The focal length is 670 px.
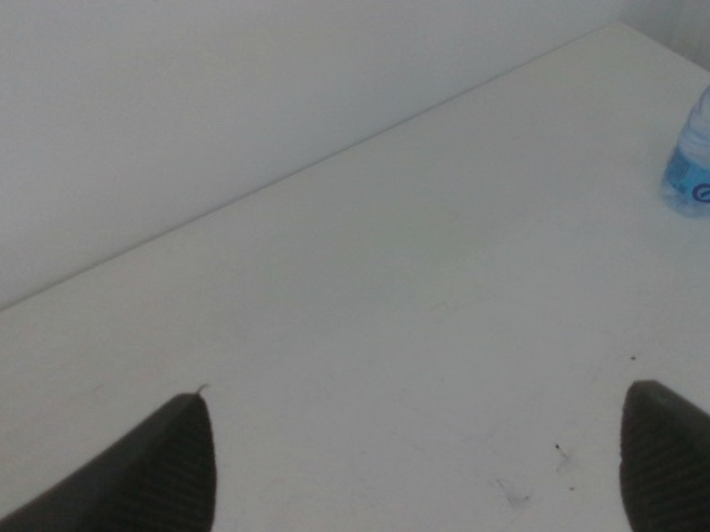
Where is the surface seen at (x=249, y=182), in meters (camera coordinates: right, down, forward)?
(-0.100, -0.079, 0.645)

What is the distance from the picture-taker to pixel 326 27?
1.906 ft

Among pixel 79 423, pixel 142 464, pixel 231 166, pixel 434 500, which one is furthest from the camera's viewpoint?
pixel 231 166

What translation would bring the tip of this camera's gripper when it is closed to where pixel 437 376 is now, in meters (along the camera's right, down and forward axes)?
(0.052, 0.057, 0.401)

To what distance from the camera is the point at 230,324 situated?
567 mm

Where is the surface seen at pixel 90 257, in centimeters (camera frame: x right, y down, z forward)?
(-22.8, -0.7, 60.1)

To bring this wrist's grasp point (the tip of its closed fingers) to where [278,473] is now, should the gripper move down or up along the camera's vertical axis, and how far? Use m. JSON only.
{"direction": "down", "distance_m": 0.118}

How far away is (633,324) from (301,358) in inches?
10.76

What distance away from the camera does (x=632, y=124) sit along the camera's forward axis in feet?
2.306

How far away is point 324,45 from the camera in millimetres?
591

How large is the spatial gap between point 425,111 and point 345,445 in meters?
0.401

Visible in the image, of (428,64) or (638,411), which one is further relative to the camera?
(428,64)

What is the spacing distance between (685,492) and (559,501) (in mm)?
389

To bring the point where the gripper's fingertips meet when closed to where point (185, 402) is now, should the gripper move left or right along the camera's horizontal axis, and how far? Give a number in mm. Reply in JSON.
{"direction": "left", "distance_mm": 39}

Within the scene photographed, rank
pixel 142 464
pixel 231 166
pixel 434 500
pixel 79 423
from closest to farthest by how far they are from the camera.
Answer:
pixel 142 464 < pixel 434 500 < pixel 79 423 < pixel 231 166

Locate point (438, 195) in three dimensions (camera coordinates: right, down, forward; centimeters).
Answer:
(8.2, -6.9, 65.1)

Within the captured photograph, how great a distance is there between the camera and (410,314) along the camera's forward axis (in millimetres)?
561

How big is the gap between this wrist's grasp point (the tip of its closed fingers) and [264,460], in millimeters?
390

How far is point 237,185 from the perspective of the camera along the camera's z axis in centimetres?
64.0

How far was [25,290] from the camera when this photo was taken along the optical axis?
0.587 m

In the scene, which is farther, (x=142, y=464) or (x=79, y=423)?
(x=79, y=423)

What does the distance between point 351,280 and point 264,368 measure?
0.111 meters

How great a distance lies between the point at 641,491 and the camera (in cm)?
10.7

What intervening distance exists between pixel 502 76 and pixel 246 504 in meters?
0.552

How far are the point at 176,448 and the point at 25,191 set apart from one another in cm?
48.7

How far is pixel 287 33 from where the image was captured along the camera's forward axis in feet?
1.847
